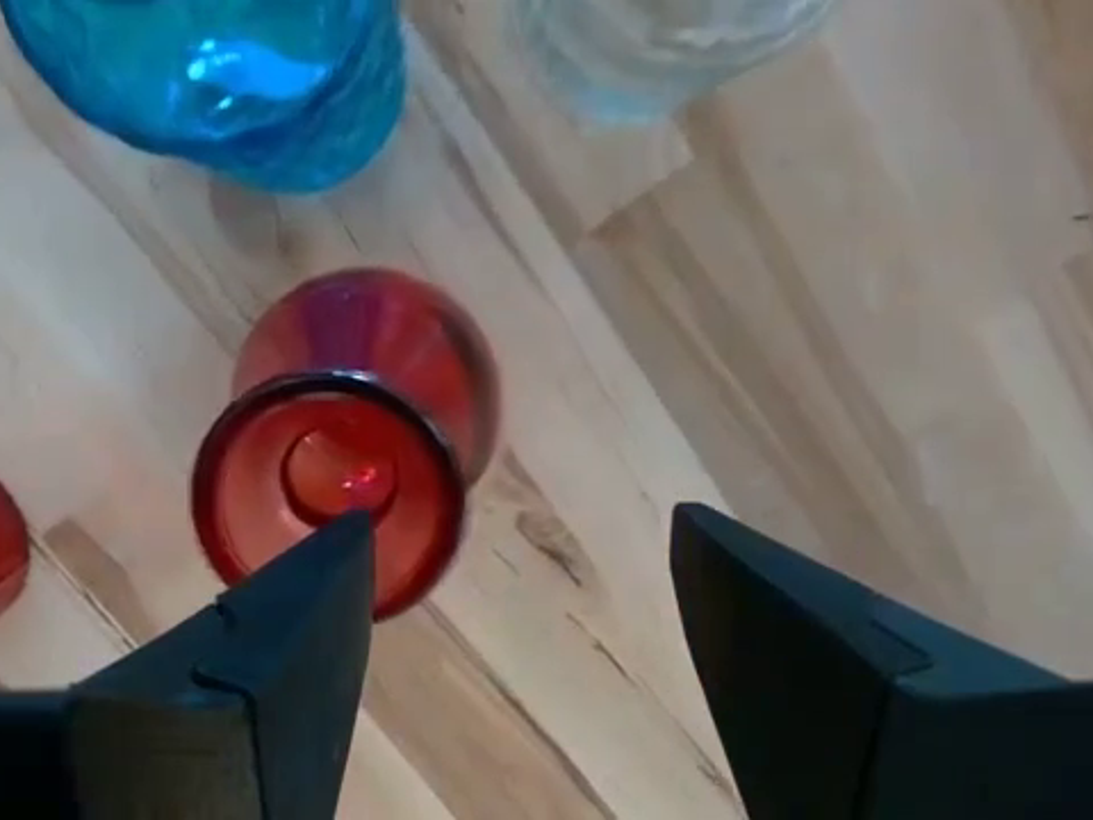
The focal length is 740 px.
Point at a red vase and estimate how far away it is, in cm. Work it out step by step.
Position in the image: (354, 429)
Endpoints: (235, 399), (469, 485)
Apparent size = √((469 − 235)² + (485 − 399)²) = 249 px
Real size ≈ 3.8 cm
Distance = focal length × real size / apparent size = 740 × 3.8 / 249 = 11.3 cm
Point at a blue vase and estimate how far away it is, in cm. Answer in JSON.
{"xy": [251, 87], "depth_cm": 11.8}
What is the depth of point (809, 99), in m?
0.20
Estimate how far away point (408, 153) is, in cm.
20.2
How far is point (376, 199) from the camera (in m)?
0.20
